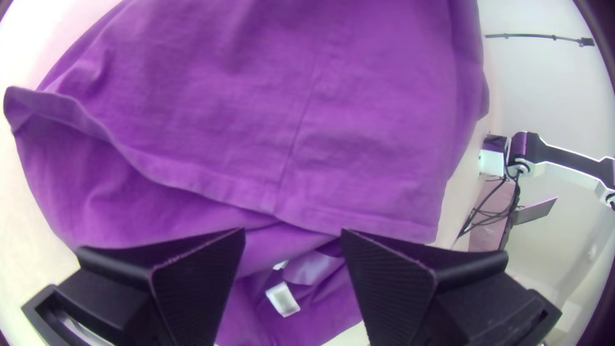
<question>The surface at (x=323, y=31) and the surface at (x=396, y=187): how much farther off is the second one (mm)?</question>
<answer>By about 21 millimetres.</answer>
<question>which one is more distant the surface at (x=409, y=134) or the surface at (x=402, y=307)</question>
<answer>The more distant is the surface at (x=409, y=134).</answer>
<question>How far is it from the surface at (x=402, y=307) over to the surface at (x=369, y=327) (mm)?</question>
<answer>The distance is about 33 millimetres.</answer>
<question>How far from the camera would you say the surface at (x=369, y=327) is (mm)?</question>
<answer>I'd say 75 millimetres.</answer>
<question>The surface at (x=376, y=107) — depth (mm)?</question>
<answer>It's about 139 millimetres away.</answer>
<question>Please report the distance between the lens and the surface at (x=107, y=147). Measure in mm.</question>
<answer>Its depth is about 98 millimetres.</answer>
